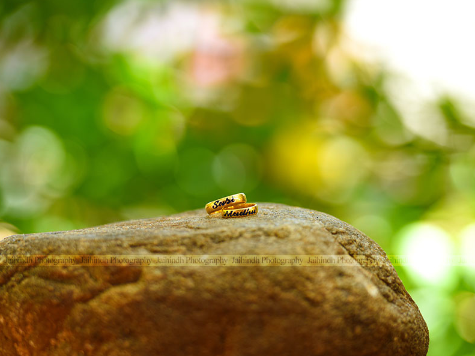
Question: Please report the distance between the lens and point (90, 272). Measure in inches. Leave out the unit.
Answer: 13.9

Question: In this picture, how far from the camera is the large brown rock at (196, 318), in inches? Leave out the unit.
Answer: 13.4

Question: Point (126, 309) — depth, in inches? Leave out the unit.
Answer: 13.5

